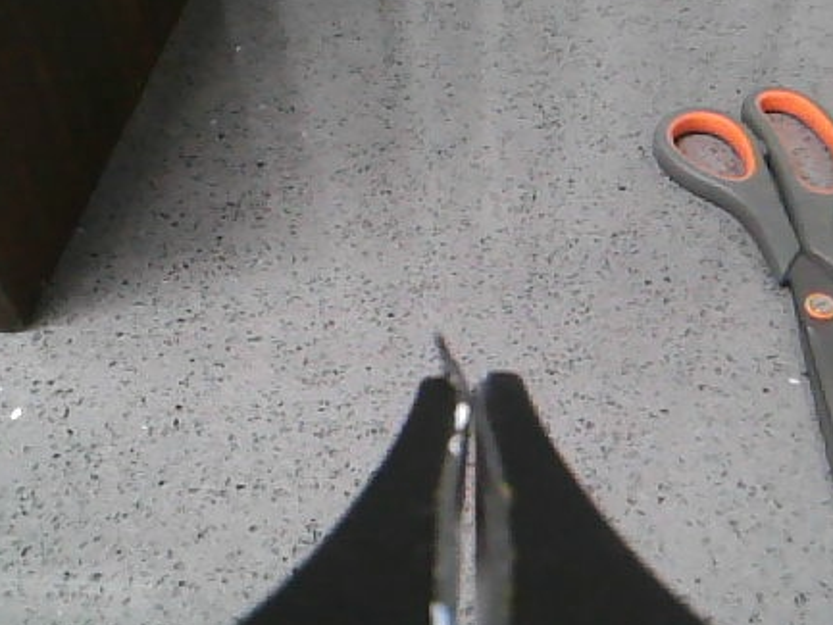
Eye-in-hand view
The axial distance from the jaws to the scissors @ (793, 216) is 22.6 centimetres.
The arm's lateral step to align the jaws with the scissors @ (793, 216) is 12.1 centimetres right.
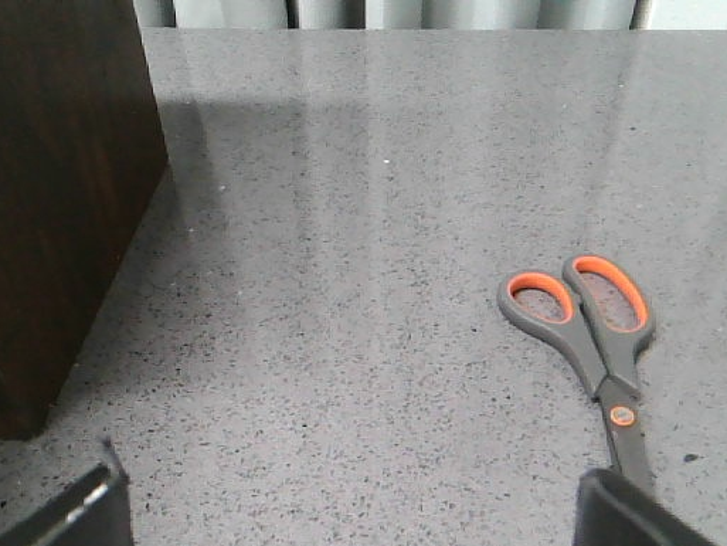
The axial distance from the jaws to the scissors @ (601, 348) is 22.5 centimetres.
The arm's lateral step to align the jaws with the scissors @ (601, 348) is 12.4 centimetres right.
